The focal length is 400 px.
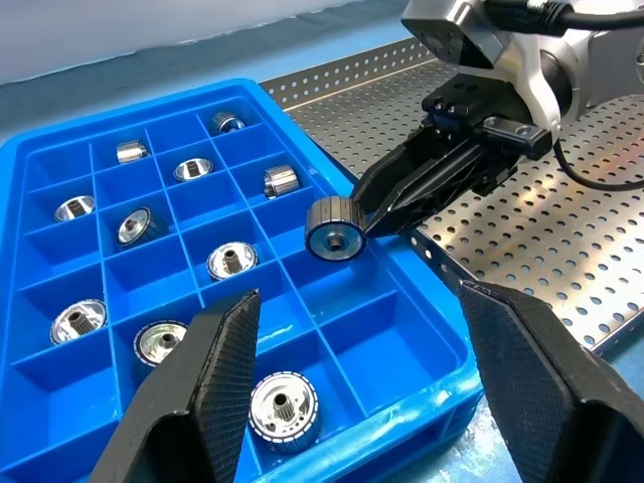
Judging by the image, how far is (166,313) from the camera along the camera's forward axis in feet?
0.739

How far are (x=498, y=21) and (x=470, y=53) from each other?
0.019 meters

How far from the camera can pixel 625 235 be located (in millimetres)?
306

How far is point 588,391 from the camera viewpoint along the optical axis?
0.060 meters

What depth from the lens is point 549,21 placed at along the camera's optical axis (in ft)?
0.525

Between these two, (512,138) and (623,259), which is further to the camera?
(623,259)

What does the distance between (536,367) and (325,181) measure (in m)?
0.215

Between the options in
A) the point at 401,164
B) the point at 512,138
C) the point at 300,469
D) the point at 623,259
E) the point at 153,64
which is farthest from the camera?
the point at 153,64

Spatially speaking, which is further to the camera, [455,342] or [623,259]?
[623,259]

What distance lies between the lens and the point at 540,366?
6.7cm

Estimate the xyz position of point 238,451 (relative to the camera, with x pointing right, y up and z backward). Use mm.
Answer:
(-18, -43, -82)

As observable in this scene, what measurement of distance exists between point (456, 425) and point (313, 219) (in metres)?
0.123

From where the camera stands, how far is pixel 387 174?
8.98 inches

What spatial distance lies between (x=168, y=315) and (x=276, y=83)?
0.328m

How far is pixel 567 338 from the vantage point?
70 mm

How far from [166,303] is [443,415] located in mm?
153

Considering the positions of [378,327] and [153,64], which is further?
[153,64]

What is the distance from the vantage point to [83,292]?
250mm

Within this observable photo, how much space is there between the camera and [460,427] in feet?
0.628

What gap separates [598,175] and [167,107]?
1.307 ft

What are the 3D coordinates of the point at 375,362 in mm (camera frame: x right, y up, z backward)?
(30, -68, -228)

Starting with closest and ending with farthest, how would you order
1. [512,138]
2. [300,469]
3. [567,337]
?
1. [567,337]
2. [300,469]
3. [512,138]

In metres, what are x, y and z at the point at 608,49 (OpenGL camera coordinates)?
(0.147, 0.101, -0.204)
